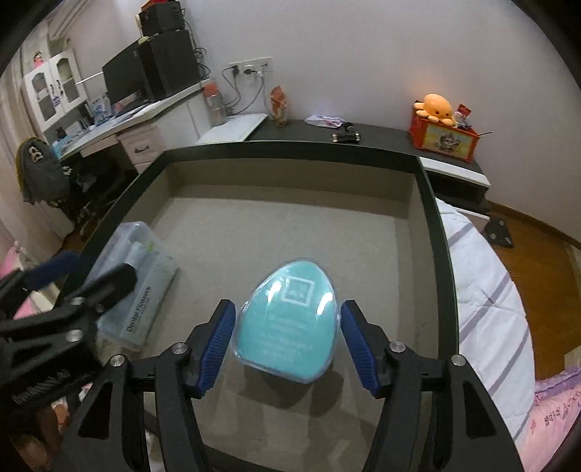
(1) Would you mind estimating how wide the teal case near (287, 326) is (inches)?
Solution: 2 inches.
